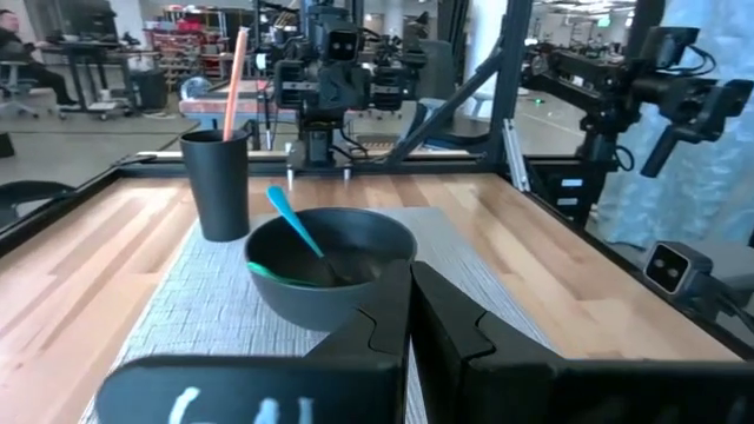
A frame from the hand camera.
Operator: If you crop this photo from the top edge downward, is the green utensil located at x=257, y=269 the last of the two to be cut away, compared with the blue-handled utensil located at x=276, y=194?
(1) yes (2) no
Robot: 1
Operator: If a sonar at the camera pinged, whose echo would come back last, the dark cup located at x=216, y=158 or the green utensil located at x=257, y=269?
(1) the dark cup (2) the green utensil
Robot: 1
Operator: Where would you grab the dark cup, its left or right side, to pull it in toward the middle of the image?
(1) left (2) right
Robot: 2
